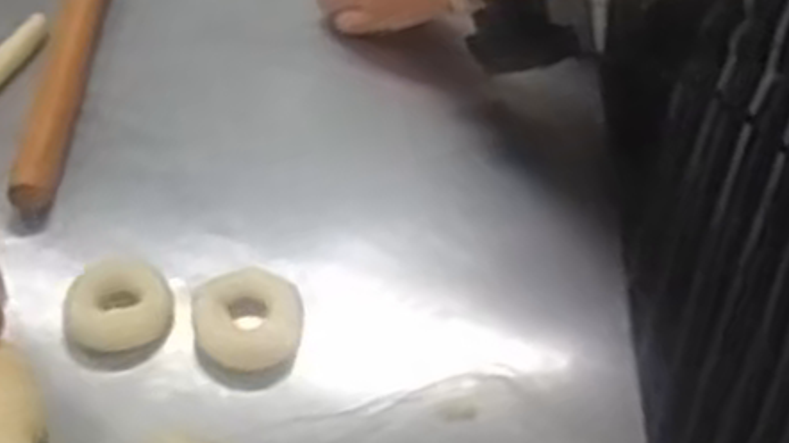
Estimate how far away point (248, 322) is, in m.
0.764
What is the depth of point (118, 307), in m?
0.757
